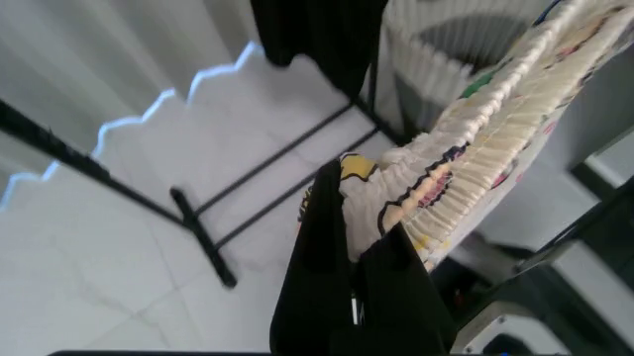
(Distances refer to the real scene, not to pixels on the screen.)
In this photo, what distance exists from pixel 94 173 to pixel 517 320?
0.730 meters

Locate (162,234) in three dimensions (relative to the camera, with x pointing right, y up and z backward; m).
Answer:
(-0.495, -0.183, -1.053)

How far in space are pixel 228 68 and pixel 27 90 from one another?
65.5cm

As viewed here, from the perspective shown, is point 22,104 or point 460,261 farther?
point 22,104

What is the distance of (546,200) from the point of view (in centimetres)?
99.2

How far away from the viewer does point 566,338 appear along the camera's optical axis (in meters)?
0.415

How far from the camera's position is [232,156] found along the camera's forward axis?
45.35 inches

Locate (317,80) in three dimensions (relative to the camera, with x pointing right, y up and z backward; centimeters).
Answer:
(1.5, 38.7, -125.6)

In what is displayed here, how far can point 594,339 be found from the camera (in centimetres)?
40.7

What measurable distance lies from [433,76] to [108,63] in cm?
103.0

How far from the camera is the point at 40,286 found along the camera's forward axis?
101.7cm

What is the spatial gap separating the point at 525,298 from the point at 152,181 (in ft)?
3.694

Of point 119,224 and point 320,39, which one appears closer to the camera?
point 320,39

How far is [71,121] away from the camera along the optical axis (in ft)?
3.717

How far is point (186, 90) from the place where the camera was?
126.7cm

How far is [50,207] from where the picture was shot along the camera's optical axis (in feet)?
3.681

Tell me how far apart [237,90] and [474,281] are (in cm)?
103.5

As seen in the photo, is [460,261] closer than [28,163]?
Yes

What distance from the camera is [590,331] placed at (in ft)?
1.340

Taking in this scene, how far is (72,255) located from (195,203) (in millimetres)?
429

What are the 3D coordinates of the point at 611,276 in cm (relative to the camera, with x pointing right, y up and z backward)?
(38.8, -12.7, -41.4)
